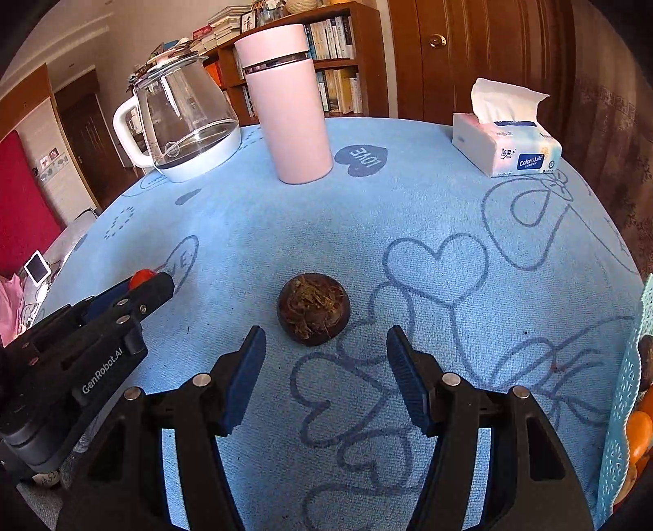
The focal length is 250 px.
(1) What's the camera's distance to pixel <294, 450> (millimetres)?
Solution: 99 millimetres.
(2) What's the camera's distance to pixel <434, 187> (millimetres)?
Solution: 206 millimetres.
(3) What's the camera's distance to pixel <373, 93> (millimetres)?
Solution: 841 millimetres.
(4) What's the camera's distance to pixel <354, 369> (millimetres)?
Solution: 123 millimetres.
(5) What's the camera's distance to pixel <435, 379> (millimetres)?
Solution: 75 millimetres.
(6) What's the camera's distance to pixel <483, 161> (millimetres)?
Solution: 213 millimetres.
